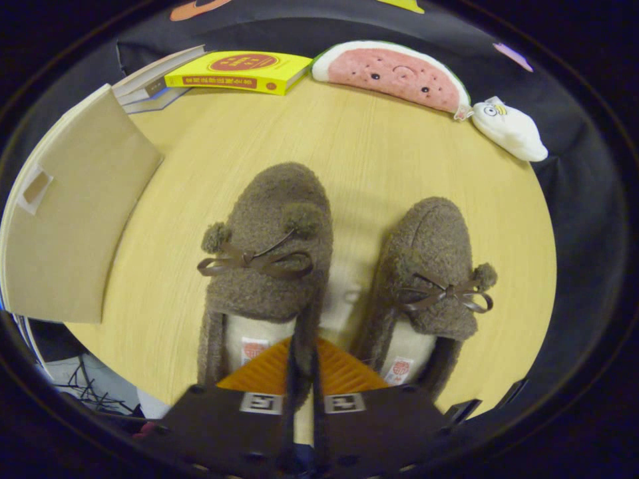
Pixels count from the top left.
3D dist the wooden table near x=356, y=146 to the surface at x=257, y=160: 12.4 cm
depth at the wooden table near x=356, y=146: 24.6 cm
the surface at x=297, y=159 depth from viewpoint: 22.8 cm
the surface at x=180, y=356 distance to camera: 14.0 cm
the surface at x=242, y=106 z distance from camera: 26.4 cm
